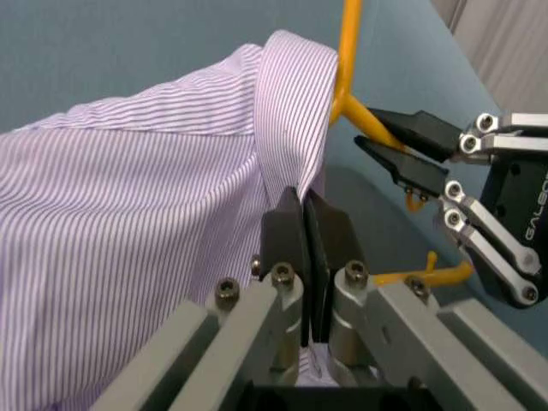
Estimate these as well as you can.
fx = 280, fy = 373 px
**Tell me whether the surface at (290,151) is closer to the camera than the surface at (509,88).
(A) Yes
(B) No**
(A) Yes

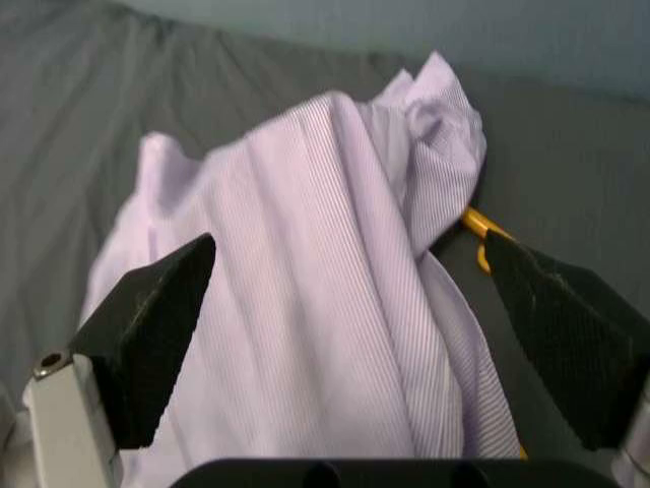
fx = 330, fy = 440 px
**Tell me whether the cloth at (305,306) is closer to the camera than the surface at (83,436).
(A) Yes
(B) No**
(B) No

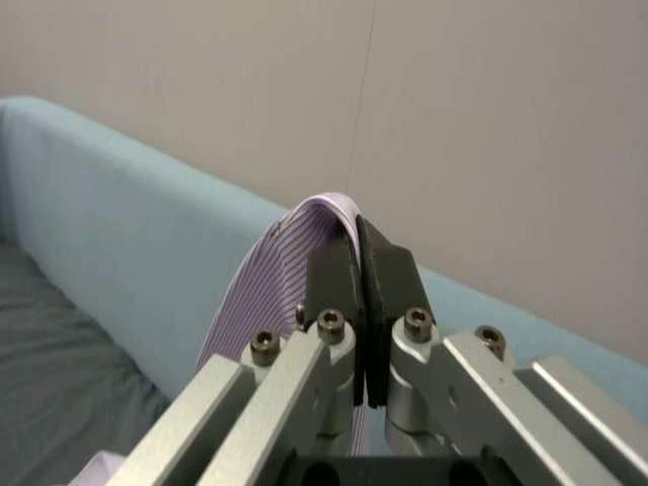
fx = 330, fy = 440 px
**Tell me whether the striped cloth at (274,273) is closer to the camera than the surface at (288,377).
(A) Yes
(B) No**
(B) No

